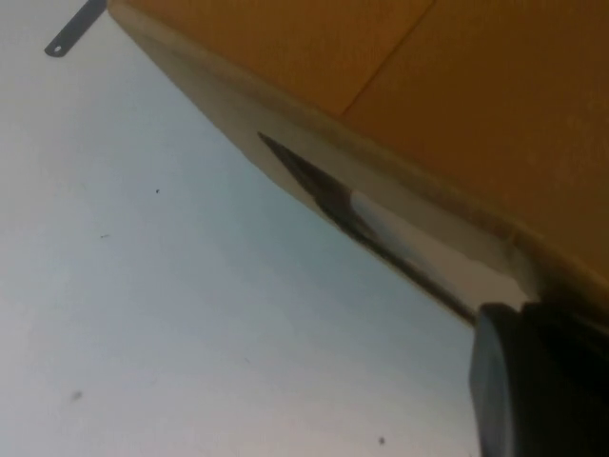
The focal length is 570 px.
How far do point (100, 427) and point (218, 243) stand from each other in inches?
5.19

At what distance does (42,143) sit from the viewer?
1.498ft

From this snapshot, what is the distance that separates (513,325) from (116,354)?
1.011ft

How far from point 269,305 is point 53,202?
0.19 m

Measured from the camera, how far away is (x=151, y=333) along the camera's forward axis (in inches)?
14.29

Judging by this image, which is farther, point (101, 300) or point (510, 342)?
point (101, 300)

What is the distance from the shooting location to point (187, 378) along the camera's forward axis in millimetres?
345

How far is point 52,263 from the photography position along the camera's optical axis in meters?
0.40

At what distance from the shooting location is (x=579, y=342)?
92 millimetres

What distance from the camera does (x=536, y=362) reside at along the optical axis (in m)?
0.08

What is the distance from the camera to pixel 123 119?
0.45 m

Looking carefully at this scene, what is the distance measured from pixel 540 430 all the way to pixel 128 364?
0.33m

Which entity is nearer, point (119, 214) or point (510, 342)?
point (510, 342)

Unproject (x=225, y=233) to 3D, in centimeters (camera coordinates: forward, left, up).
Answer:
(38.5, 4.8, 0.1)

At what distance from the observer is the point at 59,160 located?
0.45m

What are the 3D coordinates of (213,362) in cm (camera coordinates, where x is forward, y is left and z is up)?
(34.6, 5.0, -7.7)

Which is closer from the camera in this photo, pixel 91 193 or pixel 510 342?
pixel 510 342

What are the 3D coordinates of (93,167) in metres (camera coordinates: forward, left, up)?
(0.435, 0.153, 0.051)

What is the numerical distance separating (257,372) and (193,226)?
4.47 inches

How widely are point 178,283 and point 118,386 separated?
72mm

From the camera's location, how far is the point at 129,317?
1.218 feet
